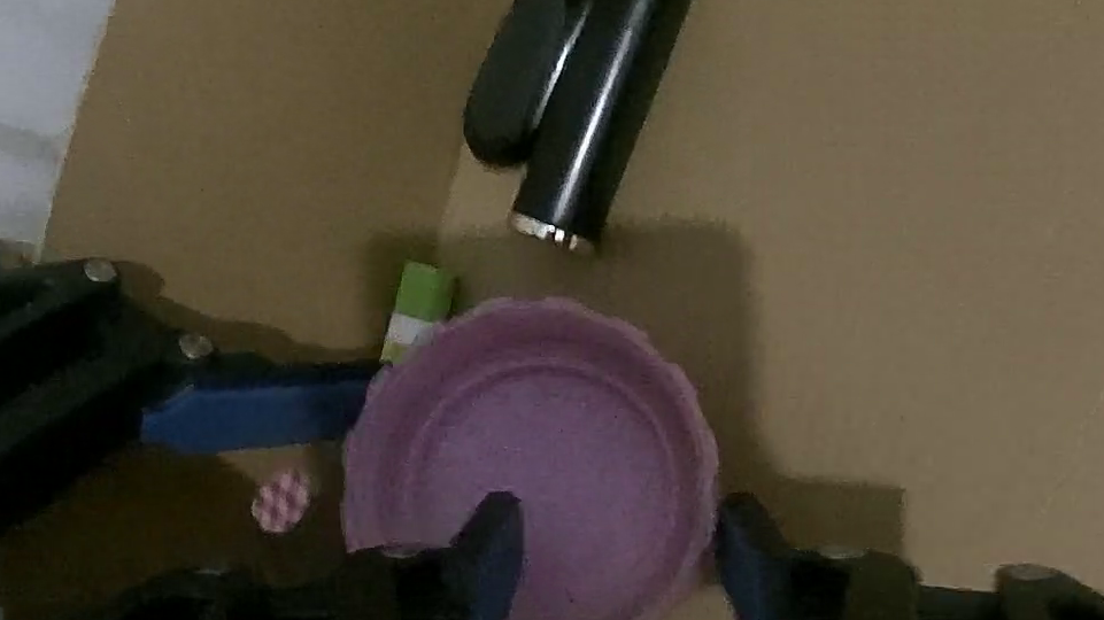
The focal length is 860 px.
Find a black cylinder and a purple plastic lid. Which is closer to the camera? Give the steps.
Black cylinder: at (601, 95), depth ≈ 20.1 cm
Purple plastic lid: at (556, 405), depth ≈ 16.4 cm
Depths: 16.4 < 20.1
Closer: purple plastic lid
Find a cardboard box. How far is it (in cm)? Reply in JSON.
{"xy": [1021, 234], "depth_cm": 16.9}
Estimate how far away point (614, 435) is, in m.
0.159
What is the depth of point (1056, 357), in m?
0.162
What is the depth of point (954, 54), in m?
0.178
